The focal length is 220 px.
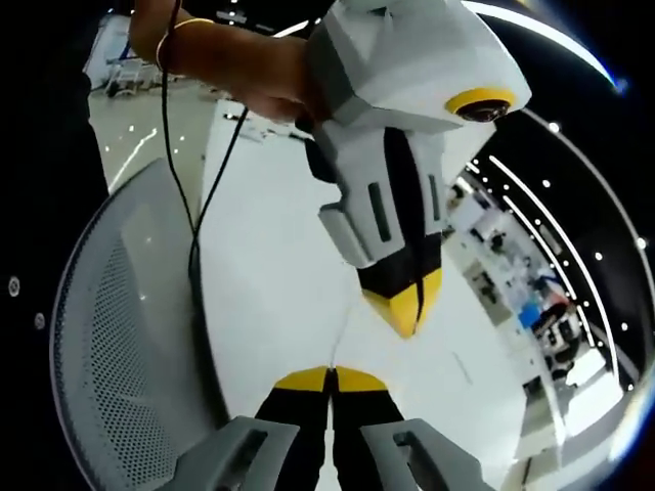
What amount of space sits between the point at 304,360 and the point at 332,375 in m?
0.213

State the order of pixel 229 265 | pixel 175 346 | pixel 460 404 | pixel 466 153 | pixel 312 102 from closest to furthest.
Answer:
pixel 312 102 < pixel 175 346 < pixel 229 265 < pixel 460 404 < pixel 466 153

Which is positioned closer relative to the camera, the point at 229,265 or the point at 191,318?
the point at 191,318

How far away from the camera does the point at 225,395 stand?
0.646ft

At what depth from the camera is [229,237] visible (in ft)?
1.185

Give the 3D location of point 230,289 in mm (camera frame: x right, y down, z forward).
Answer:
(-146, 43, 299)

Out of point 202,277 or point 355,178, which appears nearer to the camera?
point 355,178

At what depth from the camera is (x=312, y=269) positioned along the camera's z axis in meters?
0.430

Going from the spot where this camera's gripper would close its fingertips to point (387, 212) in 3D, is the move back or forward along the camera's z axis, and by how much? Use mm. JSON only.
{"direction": "back", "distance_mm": 32}

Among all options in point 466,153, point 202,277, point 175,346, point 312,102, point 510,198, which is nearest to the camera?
point 312,102

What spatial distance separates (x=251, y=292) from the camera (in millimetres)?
317

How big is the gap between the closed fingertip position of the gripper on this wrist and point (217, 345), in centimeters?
19.2

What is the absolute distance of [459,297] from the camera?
82.0 centimetres

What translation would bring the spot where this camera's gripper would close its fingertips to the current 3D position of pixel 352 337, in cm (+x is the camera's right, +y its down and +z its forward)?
(3.1, 8.0, 24.2)

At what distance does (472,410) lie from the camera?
1.264ft

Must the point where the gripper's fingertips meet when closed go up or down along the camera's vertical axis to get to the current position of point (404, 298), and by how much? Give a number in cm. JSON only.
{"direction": "up", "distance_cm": 3.4}

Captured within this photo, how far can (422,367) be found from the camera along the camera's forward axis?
1.334ft

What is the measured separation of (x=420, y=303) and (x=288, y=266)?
0.304m

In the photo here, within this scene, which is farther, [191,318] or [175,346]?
[191,318]

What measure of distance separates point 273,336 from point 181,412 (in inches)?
6.78

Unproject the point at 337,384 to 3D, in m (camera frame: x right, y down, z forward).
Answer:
(0.004, 0.056, 0.087)

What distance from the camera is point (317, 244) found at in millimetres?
496

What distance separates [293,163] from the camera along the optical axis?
0.767 m

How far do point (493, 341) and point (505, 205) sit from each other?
4.860 meters

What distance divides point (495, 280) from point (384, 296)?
2484 millimetres

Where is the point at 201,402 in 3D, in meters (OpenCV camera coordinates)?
(-0.142, 0.158, 0.172)

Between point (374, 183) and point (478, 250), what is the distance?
2.744m
